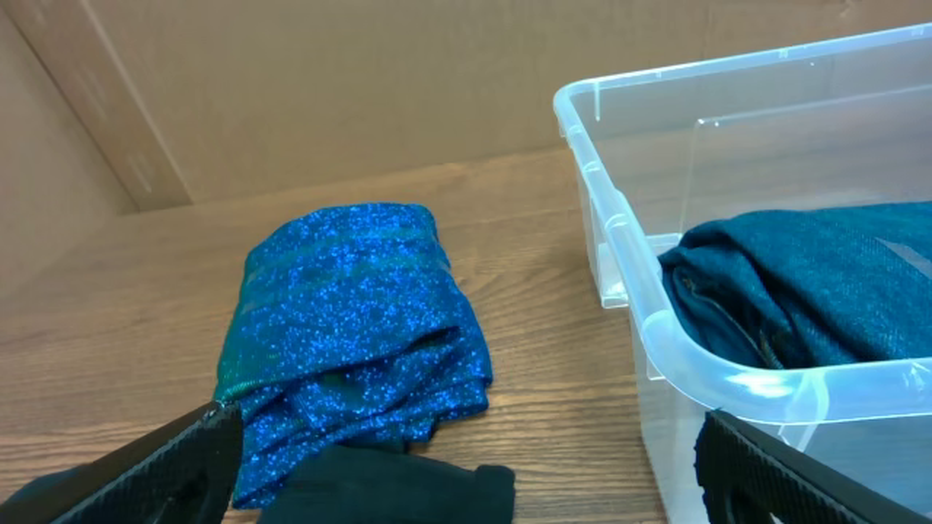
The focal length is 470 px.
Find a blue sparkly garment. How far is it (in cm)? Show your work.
Position in the image: (357, 364)
Edge pixels: (216, 388), (458, 291)
Span in pixels = sqrt((458 - 216)**2 + (388 - 291)**2) = 261 px
Real span ~ 15.8 cm
Depth = focal length * real span / span in pixels = 470 * 15.8 / 261 = 28.5 cm
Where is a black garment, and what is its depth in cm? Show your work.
Position in the image: (354, 485)
Edge pixels: (286, 484), (513, 484)
Span in pixels = 513 - 286 = 227 px
Real span ~ 11.2 cm
Depth = focal length * real span / span in pixels = 470 * 11.2 / 227 = 23.2 cm
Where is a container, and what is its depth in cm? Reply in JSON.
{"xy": [788, 128], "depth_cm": 32.9}
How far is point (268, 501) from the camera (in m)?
0.248
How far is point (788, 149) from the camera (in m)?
0.337
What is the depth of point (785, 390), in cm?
10.9
